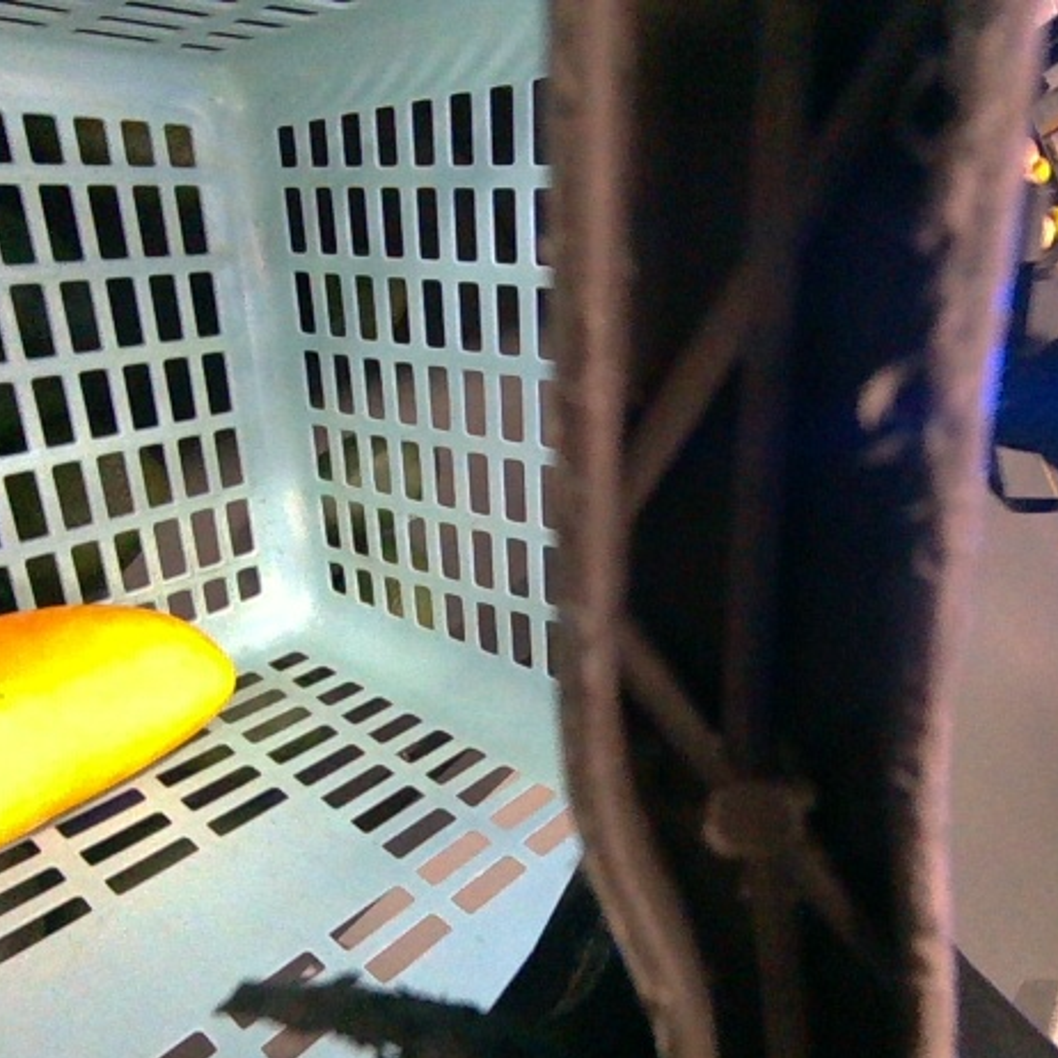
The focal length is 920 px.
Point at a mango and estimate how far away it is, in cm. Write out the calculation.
Location: (44, 722)
Opposite edges: (25, 612), (80, 804)
Span in the image = sqrt((80 - 25)**2 + (804 - 612)**2) = 200 px
Actual span ~ 5.7 cm
Distance = focal length * actual span / span in the image = 920 * 5.7 / 200 = 26.2 cm
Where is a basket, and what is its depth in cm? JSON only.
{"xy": [390, 344], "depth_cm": 29.8}
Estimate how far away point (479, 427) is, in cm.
28.9
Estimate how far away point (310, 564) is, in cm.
35.3
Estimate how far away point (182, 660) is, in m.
0.279
